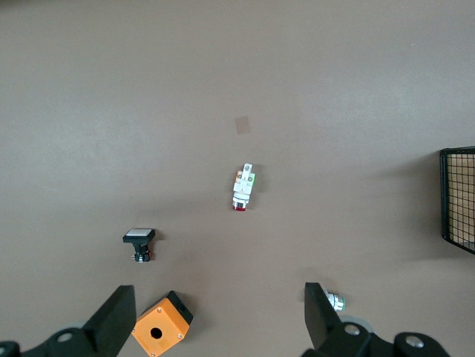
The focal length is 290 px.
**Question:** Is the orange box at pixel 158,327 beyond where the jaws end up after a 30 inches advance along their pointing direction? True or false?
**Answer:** False

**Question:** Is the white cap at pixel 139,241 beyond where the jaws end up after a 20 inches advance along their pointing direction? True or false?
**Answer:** False

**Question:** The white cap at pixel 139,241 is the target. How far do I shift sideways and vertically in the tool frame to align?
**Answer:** 6.8 inches to the left / 3.1 inches down

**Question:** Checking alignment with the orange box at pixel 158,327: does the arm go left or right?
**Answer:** Left

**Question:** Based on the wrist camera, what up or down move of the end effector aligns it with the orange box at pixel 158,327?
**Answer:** 8.8 inches down

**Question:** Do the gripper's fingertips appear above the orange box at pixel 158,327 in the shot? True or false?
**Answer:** True

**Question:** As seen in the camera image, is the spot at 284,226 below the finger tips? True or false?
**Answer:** False

